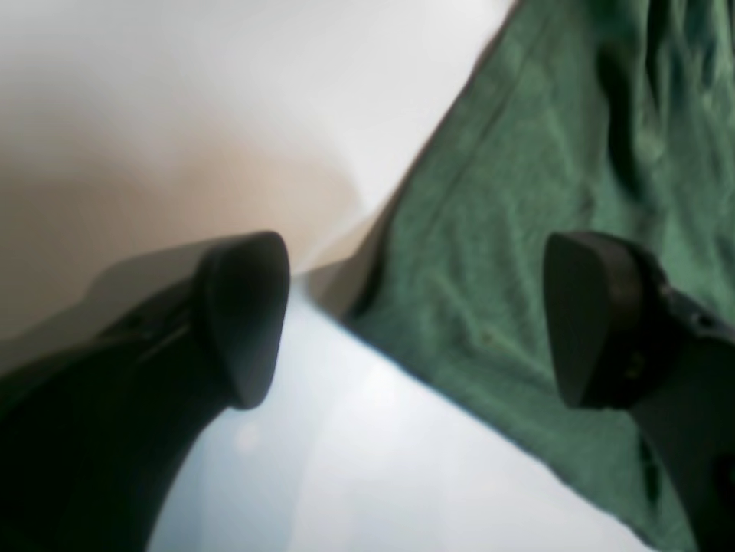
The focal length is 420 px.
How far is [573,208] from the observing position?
20.2cm

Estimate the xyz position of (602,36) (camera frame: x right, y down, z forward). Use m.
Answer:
(0.122, -0.125, 0.203)

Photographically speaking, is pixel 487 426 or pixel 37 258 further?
pixel 487 426

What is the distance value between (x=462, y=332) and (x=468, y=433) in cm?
4.3

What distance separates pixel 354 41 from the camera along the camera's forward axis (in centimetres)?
13.0

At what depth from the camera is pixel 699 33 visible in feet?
0.825

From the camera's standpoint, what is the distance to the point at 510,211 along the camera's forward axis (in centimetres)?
17.2

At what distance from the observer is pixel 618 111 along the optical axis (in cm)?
21.6

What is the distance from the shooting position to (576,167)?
7.94 inches

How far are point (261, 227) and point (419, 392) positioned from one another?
0.263ft

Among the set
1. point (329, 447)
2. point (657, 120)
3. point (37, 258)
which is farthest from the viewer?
point (657, 120)

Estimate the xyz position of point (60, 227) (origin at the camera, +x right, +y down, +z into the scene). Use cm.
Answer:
(-6.5, -1.0, 9.9)

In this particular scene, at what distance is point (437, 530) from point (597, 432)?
123 millimetres

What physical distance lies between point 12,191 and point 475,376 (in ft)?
0.485

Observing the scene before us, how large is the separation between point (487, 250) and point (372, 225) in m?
0.055

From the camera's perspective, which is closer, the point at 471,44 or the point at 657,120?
the point at 471,44

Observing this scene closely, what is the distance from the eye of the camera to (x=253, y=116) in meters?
0.117

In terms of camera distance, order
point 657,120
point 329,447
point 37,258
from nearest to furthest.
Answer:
point 37,258
point 329,447
point 657,120

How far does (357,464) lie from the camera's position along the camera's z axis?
139mm

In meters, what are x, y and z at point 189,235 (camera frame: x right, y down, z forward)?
(-0.044, -0.010, 0.111)

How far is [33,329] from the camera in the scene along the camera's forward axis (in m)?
0.097

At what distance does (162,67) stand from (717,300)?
0.467 meters

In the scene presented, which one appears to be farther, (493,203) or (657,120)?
(657,120)
